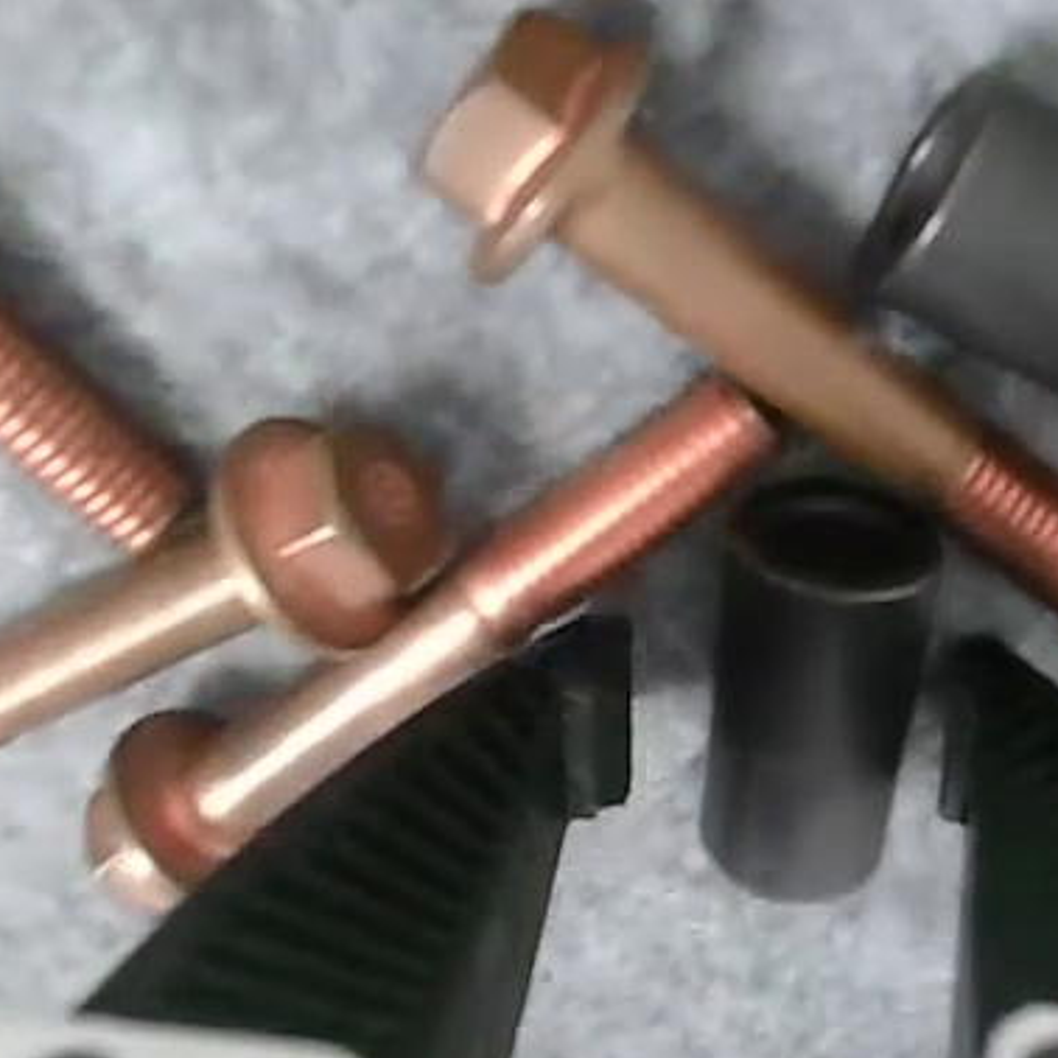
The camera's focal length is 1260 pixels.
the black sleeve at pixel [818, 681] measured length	3.8 centimetres
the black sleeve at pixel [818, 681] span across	1.7 centimetres
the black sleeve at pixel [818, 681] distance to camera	10.1 centimetres
